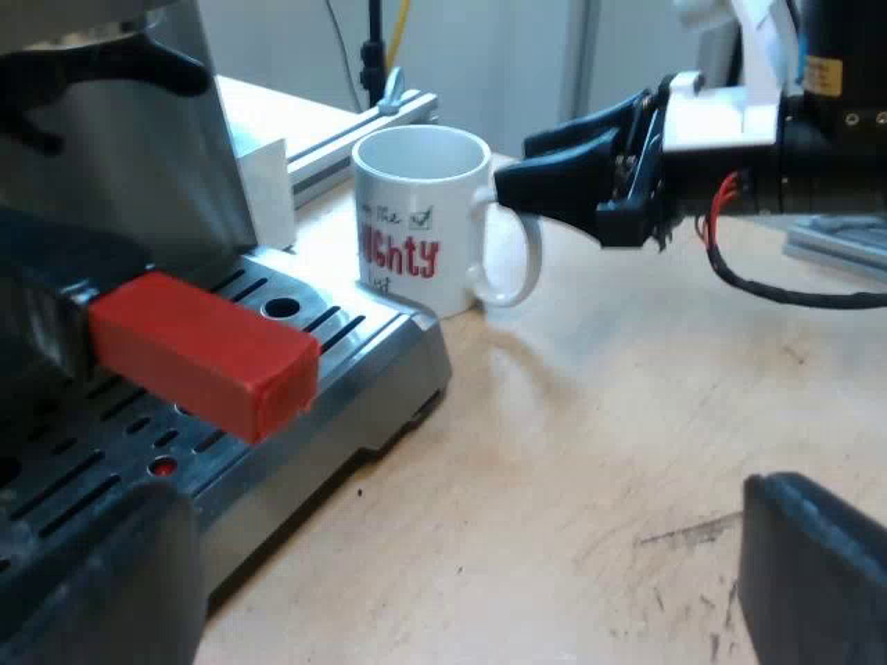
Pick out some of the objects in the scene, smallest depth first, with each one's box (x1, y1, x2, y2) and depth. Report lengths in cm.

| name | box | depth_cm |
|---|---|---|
| red block | [89, 272, 320, 443] | 16.2 |
| silver espresso machine | [0, 0, 450, 662] | 36.7 |

